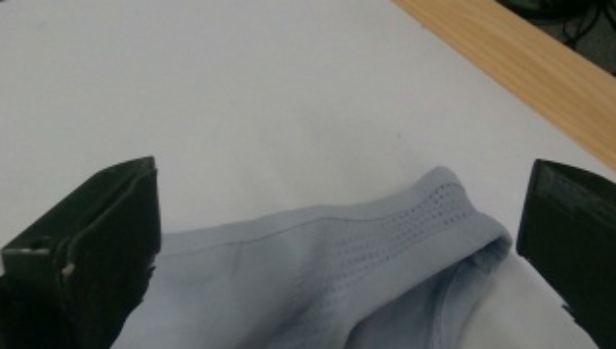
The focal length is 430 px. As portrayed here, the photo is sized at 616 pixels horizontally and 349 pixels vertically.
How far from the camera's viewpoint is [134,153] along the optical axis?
237 millimetres

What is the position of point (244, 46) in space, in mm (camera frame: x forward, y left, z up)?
(293, 45, 90)

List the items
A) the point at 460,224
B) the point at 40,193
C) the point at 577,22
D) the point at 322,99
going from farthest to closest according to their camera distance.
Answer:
the point at 577,22 > the point at 322,99 > the point at 40,193 > the point at 460,224

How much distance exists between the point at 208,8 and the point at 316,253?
9.22 inches

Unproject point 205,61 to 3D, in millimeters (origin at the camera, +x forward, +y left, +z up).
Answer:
(284, 70, 77)

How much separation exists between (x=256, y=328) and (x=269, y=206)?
0.081 meters

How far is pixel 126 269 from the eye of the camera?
76 millimetres

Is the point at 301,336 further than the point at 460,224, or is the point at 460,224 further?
the point at 460,224

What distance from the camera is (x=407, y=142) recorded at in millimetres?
244

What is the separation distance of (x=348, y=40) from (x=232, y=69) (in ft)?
0.276

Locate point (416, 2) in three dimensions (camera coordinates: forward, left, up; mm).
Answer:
(352, -91, 144)

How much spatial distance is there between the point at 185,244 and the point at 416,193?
10.4cm

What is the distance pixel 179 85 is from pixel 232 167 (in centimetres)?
7.7

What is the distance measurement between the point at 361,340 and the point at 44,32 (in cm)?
30.4

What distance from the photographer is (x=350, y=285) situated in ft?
0.519

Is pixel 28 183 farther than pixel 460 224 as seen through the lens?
Yes

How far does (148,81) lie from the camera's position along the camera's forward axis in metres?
0.272

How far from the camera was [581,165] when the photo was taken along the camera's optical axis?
9.27 inches

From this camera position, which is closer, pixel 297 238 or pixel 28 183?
pixel 297 238

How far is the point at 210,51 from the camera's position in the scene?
289 millimetres

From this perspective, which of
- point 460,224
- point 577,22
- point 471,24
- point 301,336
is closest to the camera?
point 301,336

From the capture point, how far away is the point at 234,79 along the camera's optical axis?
27.4 centimetres

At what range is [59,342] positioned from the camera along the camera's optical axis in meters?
0.063
